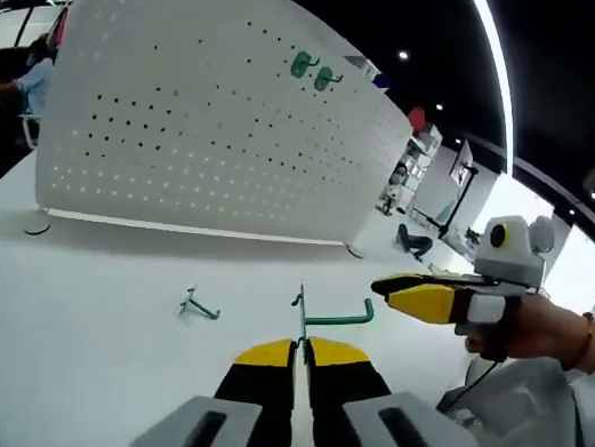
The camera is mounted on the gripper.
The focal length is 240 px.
How far off is the white perforated board @ (210, 129) from whoever took this picture?
A. 3.1 inches
B. 12.1 inches
C. 6.1 inches
Answer:
B
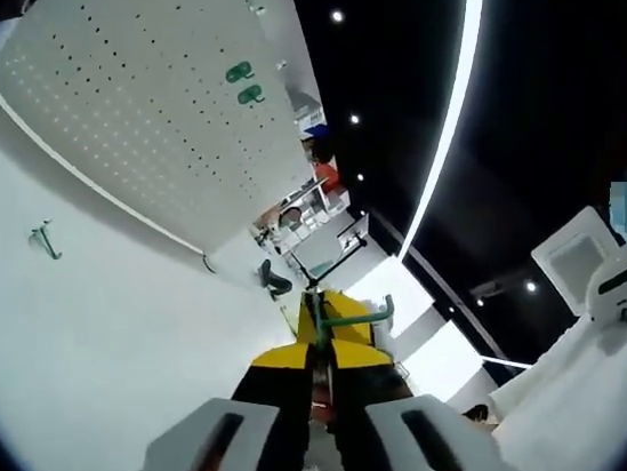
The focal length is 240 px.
How far off is the white perforated mounting plate @ (139, 120) from whoever took this picture?
A. 22.1 inches
B. 10.5 inches
Answer:
B
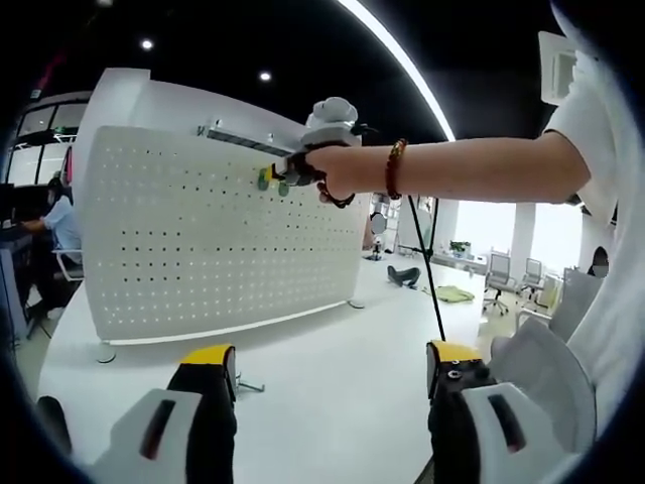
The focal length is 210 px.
How far off is the white table @ (332, 363) from whoever took this picture?
A. 80.5 inches
B. 44.9 inches
C. 14.0 inches
D. 25.1 inches
Answer:
C
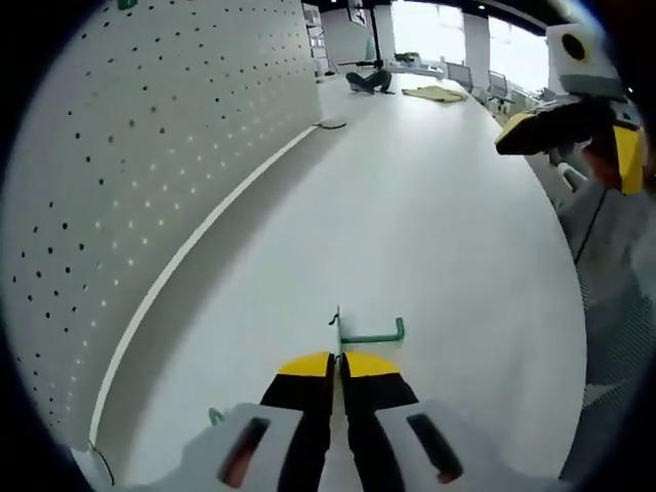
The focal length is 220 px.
How far off is the small green metal hook @ (362, 338) from whoever took this picture?
A. 5.1 inches
B. 37.6 inches
C. 9.9 inches
D. 19.3 inches
Answer:
A
